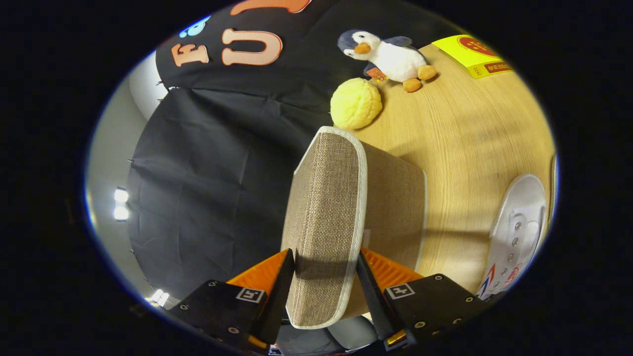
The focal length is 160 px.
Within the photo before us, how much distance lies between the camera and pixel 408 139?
0.949 feet

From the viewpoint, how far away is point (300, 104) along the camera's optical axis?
32.55 inches

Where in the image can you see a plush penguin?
(388, 55)

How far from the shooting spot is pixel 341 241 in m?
0.122

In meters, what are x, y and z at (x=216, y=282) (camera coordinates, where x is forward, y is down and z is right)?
(0.065, 0.069, -0.064)

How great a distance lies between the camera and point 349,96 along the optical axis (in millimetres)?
345

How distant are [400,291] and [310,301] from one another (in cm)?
8.6

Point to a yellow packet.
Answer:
(474, 54)

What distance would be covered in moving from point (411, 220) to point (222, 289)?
0.746 ft

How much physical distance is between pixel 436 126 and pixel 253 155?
0.840m

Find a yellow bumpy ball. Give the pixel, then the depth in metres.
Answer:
[355,104], 0.349 metres

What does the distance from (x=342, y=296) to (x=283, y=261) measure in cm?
6.6

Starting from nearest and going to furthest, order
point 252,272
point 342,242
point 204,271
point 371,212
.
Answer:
point 252,272
point 342,242
point 371,212
point 204,271

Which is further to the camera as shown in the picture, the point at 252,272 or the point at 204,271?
the point at 204,271

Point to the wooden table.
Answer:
(465, 133)

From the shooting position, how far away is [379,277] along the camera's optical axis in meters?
0.087

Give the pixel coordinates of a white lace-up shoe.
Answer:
[517, 232]

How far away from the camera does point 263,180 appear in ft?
2.752

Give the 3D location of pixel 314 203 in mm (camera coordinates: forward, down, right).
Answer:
(124, 17, -5)

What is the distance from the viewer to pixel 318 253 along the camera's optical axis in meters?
0.117

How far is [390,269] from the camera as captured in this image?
0.308ft

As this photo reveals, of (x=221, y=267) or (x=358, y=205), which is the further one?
(x=221, y=267)
